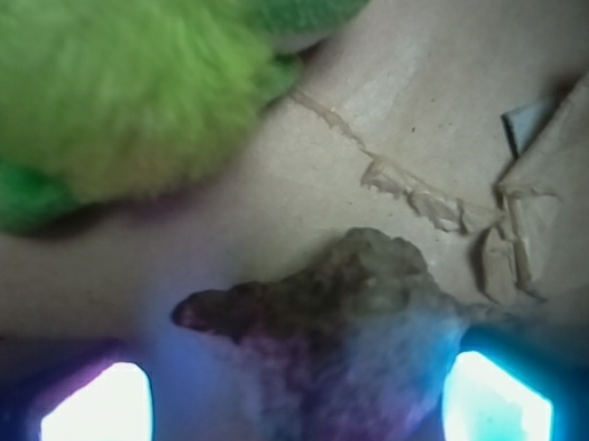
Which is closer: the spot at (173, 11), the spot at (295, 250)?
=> spot at (173, 11)
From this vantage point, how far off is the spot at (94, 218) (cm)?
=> 6.3
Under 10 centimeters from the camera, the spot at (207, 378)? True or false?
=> True.
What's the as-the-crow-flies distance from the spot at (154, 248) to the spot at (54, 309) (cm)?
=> 2.1
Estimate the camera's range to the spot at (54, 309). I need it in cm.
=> 6.2
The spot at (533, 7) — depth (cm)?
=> 7.1
